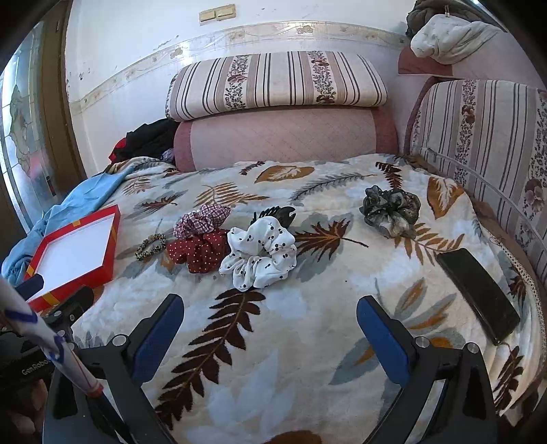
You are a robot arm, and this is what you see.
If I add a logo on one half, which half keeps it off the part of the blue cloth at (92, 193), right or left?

right

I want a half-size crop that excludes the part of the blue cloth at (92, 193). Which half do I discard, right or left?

left

